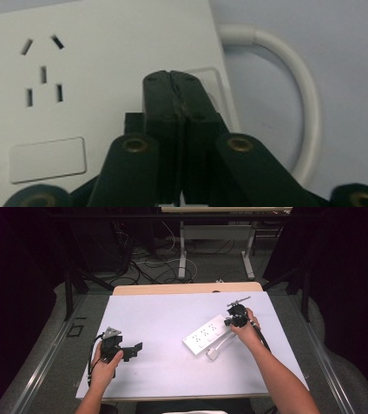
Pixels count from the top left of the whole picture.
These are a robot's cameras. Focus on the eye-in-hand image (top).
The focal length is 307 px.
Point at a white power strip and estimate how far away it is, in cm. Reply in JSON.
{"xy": [20, 100], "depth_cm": 12.7}
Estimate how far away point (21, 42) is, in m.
0.136
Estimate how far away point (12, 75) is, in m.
0.131
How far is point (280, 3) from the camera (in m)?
0.162
